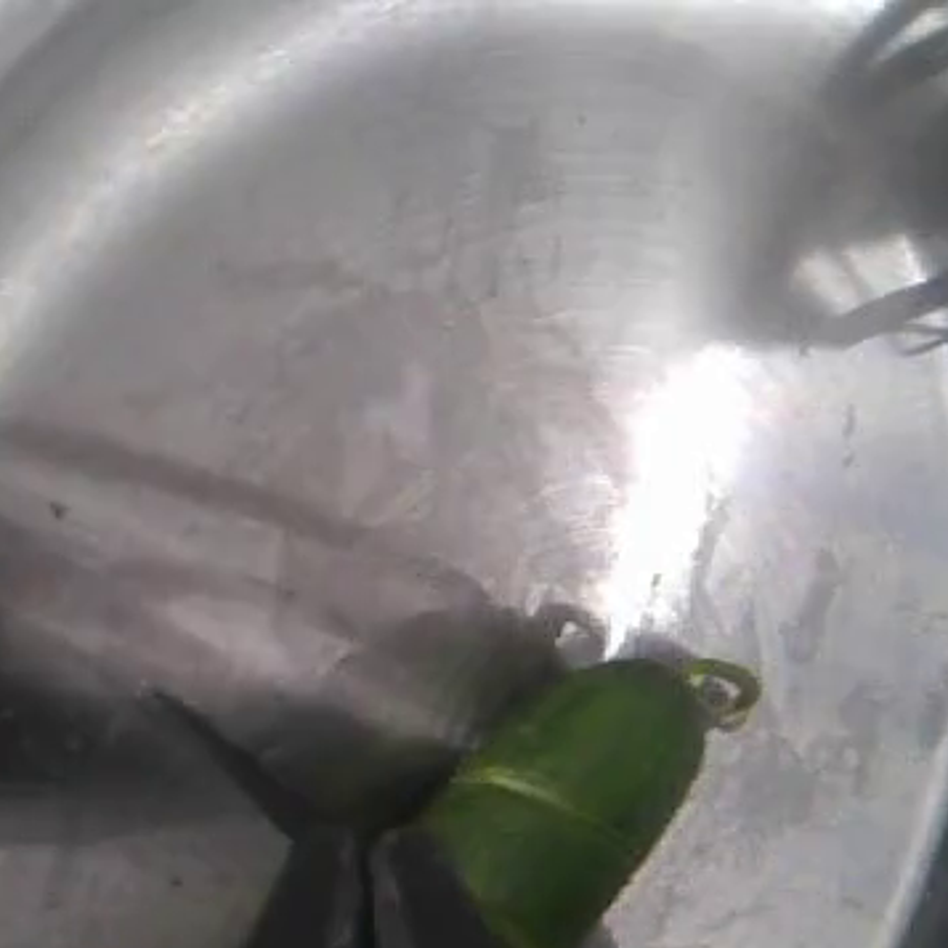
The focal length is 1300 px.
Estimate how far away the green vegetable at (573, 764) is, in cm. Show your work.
Physical size ≈ 2.5 cm
Edge pixels: (512, 715), (661, 836)
Apparent size = sqrt((661 - 512)^2 + (836 - 715)^2) = 192 px
Depth = focal length * physical size / apparent size = 1300 * 2.5 / 192 = 16.9 cm
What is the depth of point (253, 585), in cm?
15.1
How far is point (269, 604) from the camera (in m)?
0.153
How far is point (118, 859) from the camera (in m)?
0.147
